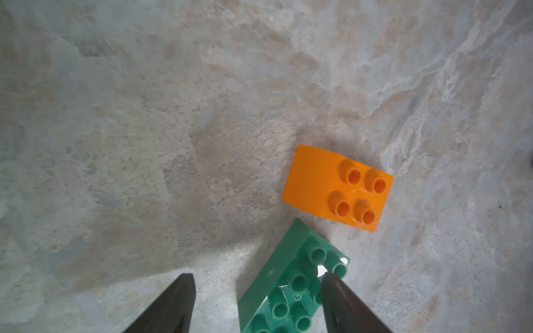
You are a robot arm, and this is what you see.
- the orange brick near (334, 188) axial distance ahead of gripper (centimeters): 1.7
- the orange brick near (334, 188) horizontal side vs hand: right
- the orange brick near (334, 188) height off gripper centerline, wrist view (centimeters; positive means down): -4.1
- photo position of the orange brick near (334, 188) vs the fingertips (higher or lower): higher
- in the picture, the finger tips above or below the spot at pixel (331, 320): above
